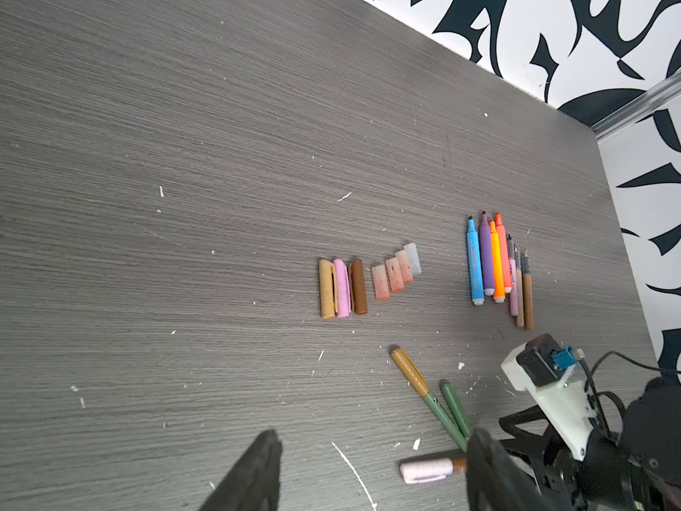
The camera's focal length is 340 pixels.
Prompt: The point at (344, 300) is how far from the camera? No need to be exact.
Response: ~36 cm

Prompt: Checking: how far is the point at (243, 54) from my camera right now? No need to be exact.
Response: ~41 cm

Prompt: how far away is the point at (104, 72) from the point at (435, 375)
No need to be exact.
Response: ~44 cm

